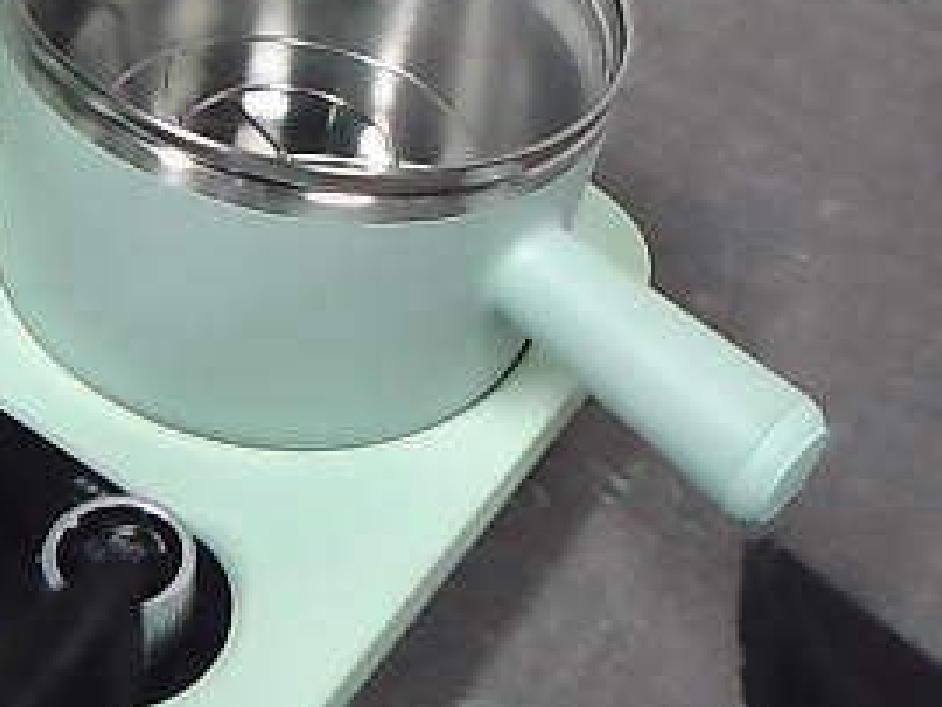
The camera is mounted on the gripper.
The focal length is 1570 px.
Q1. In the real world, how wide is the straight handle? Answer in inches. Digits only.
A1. 1.1

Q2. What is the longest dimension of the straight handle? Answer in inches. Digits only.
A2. 3.3

